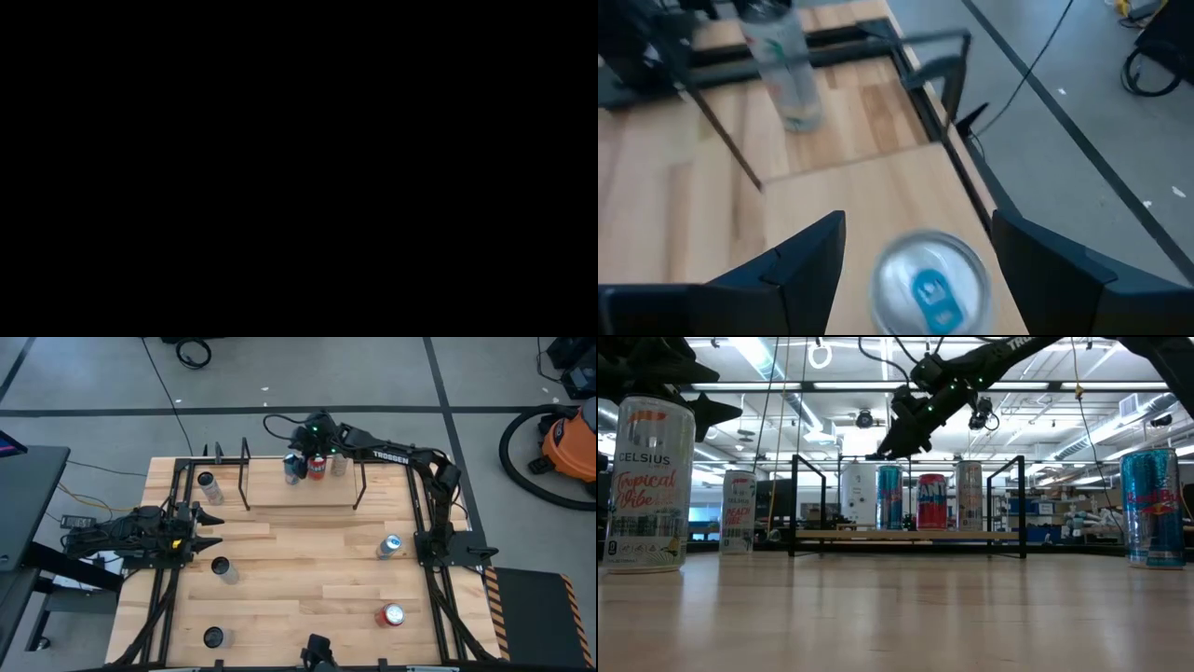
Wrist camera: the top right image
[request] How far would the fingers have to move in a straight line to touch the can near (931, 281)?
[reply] 1.4 inches
